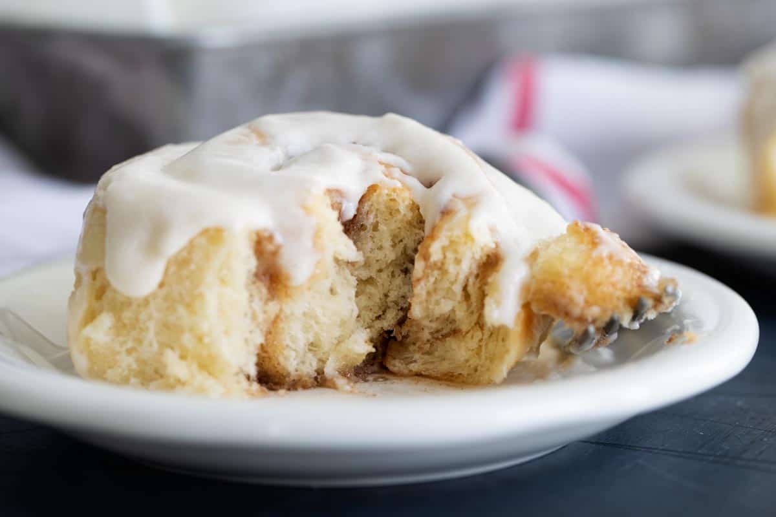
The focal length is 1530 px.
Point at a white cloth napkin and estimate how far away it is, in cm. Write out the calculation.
Position in the image: (594, 120)
Endpoints: (450, 129), (736, 113)
Apparent span = sqrt((736 - 450)^2 + (129 - 113)^2) = 286 px
True span ≈ 9.0 cm
Depth = focal length * true span / apparent span = 1530 * 9.0 / 286 = 48.1 cm
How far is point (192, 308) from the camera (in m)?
0.209
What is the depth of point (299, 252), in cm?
21.3
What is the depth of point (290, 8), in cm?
39.9
